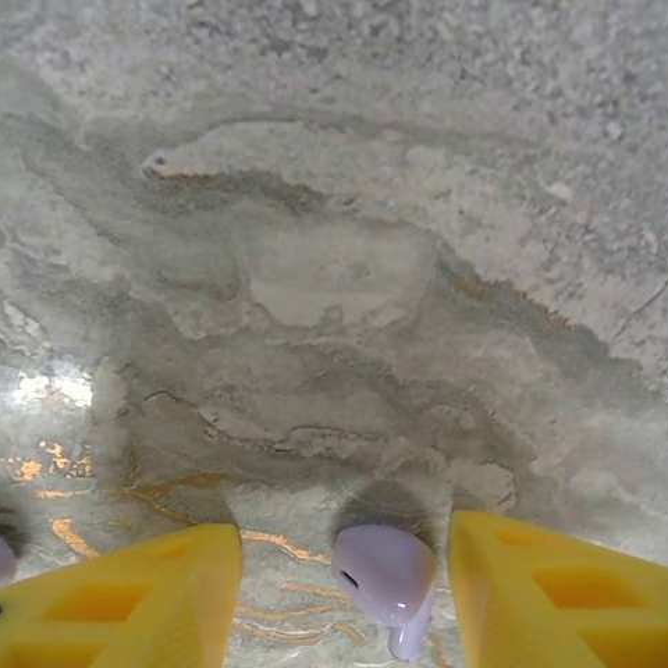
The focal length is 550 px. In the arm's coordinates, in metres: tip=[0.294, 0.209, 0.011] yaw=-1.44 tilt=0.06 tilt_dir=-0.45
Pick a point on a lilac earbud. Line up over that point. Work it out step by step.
Lilac earbud: at (382, 564)
Spot straight below the gripper: (339, 540)
Error right in the image ~ 0.007 m
Error up in the image ~ 0.001 m
Image right, in the arm's axes = (cos(yaw), sin(yaw)) = (cos(-1.44), sin(-1.44)) = (0.130, -0.991)
Image up, in the arm's axes = (-sin(yaw), cos(yaw)) = (0.991, 0.130)
Move = error right * image right + error up * image up = 0.007 * (0.130, -0.991) + 0.001 * (0.991, 0.130) = (0.002, -0.007) m
New position = tip + move = (0.294, 0.209) + (0.002, -0.007) = (0.296, 0.202) m
Length of the move = sqrt(0.002**2 + (-0.007)**2) = 0.007 m
Lined up to begin with (within 0.02 m)? 0.007 < 0.02, so yes
